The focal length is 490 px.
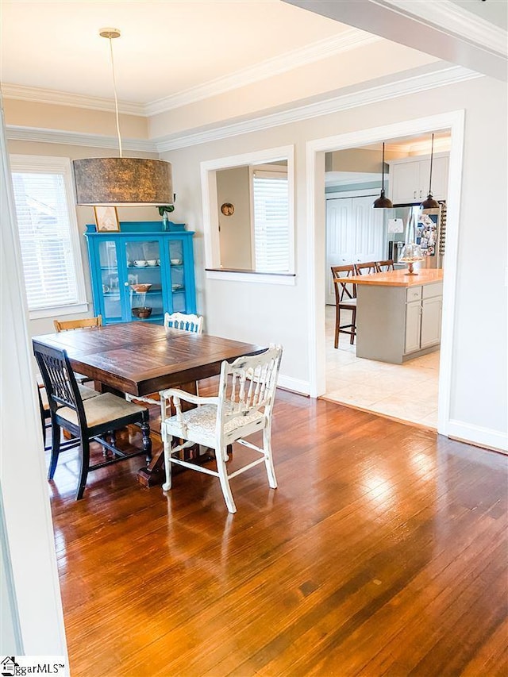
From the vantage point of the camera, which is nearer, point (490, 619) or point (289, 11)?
point (490, 619)

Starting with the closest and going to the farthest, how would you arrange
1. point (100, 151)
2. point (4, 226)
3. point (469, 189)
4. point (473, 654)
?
1. point (4, 226)
2. point (473, 654)
3. point (469, 189)
4. point (100, 151)

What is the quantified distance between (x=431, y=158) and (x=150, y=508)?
629 centimetres

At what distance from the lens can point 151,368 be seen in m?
2.74

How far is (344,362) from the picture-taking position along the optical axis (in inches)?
223

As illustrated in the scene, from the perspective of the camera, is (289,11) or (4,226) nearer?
(4,226)

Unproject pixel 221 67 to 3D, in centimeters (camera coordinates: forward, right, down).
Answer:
(385, -26, -214)

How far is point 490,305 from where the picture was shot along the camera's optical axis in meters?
3.20

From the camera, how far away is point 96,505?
2801 millimetres

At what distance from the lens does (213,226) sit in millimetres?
5328

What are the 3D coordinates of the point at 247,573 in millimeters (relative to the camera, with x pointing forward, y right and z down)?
(2211, -31, 1070)

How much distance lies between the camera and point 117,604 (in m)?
2.05

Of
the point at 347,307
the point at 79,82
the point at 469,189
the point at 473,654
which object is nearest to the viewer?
the point at 473,654

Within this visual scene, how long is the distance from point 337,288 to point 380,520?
3.89m

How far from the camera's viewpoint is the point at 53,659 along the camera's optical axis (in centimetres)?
94

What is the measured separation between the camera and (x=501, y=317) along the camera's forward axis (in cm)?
316

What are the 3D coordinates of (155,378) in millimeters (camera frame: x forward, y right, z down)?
(2594, -528, 216)

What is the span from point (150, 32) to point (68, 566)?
3141mm

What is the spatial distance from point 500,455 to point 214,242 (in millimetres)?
3502

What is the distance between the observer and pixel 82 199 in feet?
9.72

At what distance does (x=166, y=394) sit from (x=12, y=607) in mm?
1883

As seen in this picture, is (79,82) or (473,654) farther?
(79,82)

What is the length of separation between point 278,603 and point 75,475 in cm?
172
